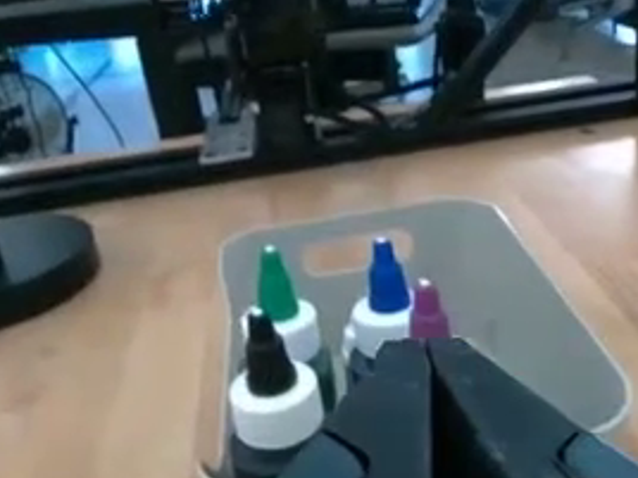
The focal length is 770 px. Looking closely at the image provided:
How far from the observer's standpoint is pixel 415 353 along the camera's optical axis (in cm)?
9.9

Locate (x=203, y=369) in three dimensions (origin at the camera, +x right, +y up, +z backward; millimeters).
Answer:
(-66, -75, -447)

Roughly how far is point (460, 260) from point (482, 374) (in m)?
0.321

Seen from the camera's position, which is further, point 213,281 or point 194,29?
point 194,29

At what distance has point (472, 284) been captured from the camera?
408 mm

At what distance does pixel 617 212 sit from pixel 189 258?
32.1 centimetres

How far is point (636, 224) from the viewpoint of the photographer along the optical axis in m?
0.539

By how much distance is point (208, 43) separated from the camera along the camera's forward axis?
1.054 metres

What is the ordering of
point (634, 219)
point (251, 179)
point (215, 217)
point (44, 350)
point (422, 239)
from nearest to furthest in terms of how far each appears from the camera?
point (422, 239)
point (44, 350)
point (634, 219)
point (215, 217)
point (251, 179)

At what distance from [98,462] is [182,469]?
0.045 m

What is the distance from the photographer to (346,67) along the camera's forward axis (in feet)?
3.275

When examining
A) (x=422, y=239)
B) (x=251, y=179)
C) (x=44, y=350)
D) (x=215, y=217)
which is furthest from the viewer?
(x=251, y=179)

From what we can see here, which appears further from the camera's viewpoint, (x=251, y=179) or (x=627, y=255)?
(x=251, y=179)

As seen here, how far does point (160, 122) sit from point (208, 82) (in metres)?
0.114

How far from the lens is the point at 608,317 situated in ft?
1.431

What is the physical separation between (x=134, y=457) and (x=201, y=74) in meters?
0.763

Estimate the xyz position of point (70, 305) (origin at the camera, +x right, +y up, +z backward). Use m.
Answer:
(-0.174, -0.046, -0.546)

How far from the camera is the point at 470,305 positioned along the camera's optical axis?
416mm

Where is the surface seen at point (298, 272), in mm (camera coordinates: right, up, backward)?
(-10, -17, -406)

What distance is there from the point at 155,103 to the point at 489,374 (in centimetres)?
109.1

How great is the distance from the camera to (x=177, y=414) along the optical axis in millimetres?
412

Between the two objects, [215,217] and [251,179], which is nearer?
[215,217]

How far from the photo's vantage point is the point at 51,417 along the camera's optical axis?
1.400 feet
